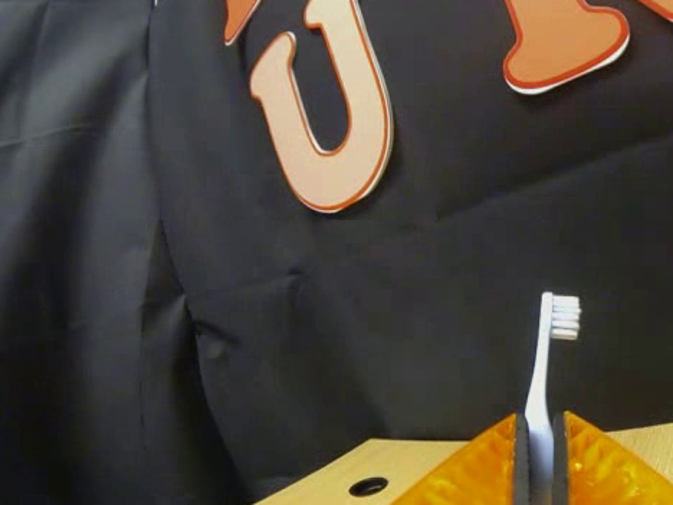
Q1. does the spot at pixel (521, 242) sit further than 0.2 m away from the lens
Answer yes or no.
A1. Yes

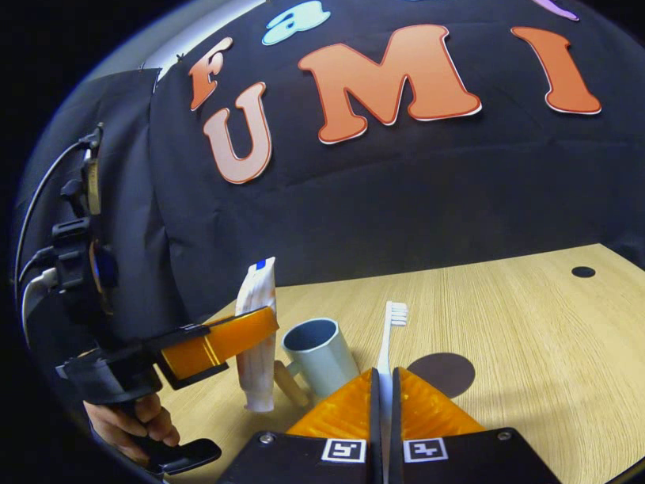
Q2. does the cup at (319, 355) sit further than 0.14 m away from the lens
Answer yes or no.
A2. Yes

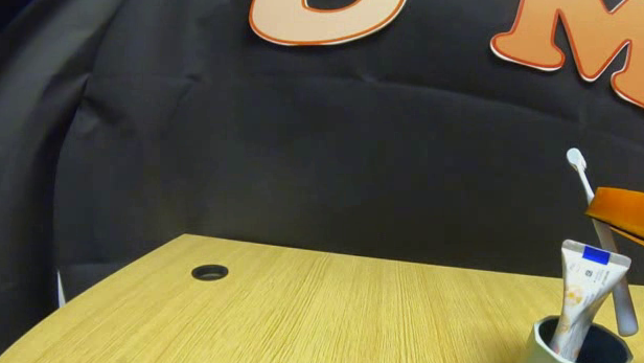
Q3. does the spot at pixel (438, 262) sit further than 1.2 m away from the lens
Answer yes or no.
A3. No

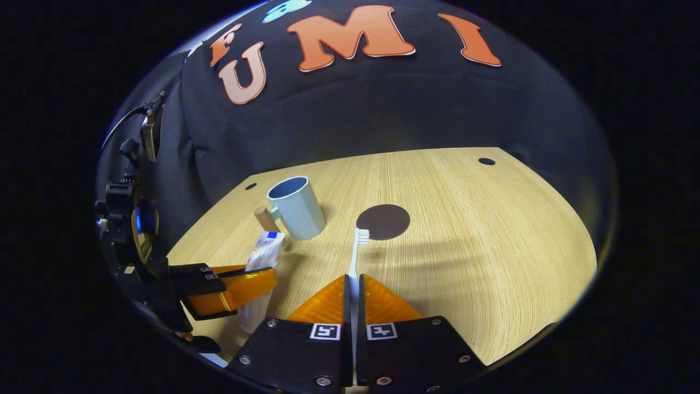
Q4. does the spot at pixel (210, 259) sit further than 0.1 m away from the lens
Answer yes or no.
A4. Yes

